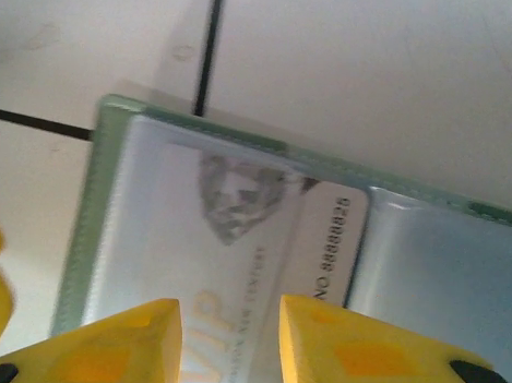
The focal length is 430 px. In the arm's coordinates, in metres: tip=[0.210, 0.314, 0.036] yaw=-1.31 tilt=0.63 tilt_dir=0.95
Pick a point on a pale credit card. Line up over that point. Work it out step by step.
Pale credit card: at (241, 212)
Spot straight below the gripper: (257, 297)
Offset right in the image ≈ -0.005 m
Offset up in the image ≈ 0.022 m
Image right, in the arm's axes = (cos(yaw), sin(yaw)) = (cos(-1.31), sin(-1.31)) = (0.258, -0.966)
Image up, in the arm's axes = (-sin(yaw), cos(yaw)) = (0.966, 0.258)
Move = offset right × image right + offset up × image up = -0.005 × (0.258, -0.966) + 0.022 × (0.966, 0.258) = (0.020, 0.011) m
Goal = tip + move = (0.210, 0.314) + (0.020, 0.011) = (0.230, 0.325) m
Length of the move = √(0.020² + 0.011²) = 0.023 m
Lined up already (within 0.02 m)? 0.023 ≥ 0.02, so no
